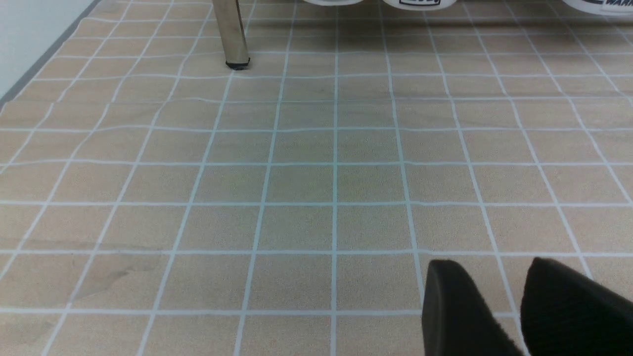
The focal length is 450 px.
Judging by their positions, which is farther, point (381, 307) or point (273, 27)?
point (273, 27)

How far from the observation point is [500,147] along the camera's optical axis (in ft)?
1.09

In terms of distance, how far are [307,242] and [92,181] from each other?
0.522ft

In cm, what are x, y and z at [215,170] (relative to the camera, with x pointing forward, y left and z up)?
(31.7, 7.3, 0.9)

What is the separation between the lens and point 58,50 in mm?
445

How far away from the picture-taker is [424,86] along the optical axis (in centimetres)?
39.1

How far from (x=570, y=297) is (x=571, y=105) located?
32.2 centimetres

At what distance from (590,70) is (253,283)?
359 mm

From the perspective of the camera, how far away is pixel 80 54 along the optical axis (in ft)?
1.44

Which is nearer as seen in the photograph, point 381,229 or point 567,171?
point 381,229

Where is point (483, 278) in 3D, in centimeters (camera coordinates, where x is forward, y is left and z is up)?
(25.0, -9.2, -5.3)

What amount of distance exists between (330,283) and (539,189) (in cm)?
15.8

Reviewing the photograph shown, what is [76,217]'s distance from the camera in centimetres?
28.7

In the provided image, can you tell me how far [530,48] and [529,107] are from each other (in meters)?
0.10

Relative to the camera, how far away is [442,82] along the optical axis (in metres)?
0.39

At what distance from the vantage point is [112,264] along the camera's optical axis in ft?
0.85

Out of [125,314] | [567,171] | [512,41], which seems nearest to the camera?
[125,314]

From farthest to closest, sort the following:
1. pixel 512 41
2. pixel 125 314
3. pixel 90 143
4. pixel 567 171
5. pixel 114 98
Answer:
pixel 512 41 > pixel 114 98 > pixel 90 143 > pixel 567 171 > pixel 125 314

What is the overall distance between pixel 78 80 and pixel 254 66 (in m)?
0.16

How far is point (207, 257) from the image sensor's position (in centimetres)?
26.3

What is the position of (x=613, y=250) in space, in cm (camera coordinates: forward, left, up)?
(26.3, -17.3, -4.0)

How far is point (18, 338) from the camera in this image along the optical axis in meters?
0.23

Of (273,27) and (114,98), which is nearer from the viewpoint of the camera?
(114,98)
